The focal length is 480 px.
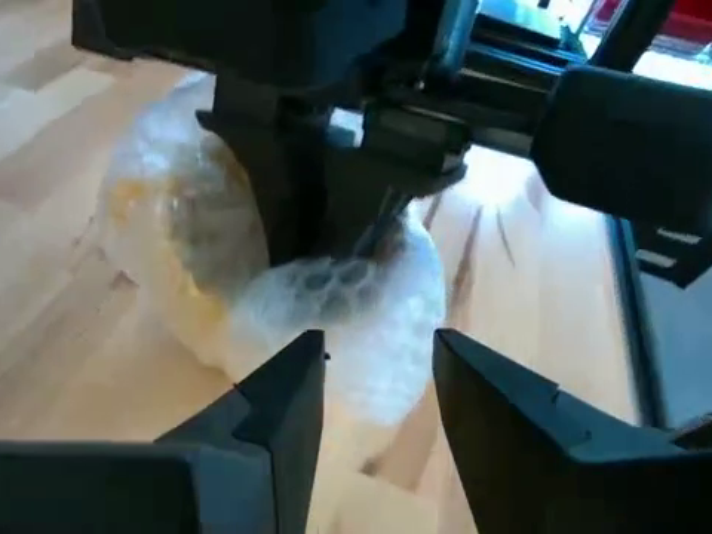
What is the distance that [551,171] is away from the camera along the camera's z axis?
0.12m

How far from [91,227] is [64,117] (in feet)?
0.41

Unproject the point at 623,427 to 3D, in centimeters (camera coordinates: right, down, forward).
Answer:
(3.5, 2.1, 6.5)

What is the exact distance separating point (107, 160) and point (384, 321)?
255mm

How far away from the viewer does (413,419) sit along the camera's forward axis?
23.8cm

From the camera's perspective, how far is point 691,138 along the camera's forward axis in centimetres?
10.5

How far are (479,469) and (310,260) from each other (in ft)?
0.33

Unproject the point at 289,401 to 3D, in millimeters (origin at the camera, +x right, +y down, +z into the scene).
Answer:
(-10, 20, 70)

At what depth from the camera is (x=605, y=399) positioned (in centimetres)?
27.1

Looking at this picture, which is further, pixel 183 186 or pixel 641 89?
pixel 183 186

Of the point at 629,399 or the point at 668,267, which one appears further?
the point at 668,267

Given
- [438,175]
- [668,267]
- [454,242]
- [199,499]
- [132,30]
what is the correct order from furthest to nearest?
[668,267], [454,242], [438,175], [132,30], [199,499]

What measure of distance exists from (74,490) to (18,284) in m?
0.26

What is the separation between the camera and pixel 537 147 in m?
0.12

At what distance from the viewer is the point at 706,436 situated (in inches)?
8.29

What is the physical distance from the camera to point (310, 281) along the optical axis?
16.5 centimetres

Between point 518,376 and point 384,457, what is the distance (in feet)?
0.52

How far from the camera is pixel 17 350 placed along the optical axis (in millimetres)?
215

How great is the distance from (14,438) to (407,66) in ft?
0.69

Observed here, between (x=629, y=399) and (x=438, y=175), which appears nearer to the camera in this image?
(x=438, y=175)

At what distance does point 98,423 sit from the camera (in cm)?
20.2

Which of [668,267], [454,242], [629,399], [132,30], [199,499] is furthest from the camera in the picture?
[668,267]

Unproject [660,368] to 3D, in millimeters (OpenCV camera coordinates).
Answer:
(181, 61, 296)
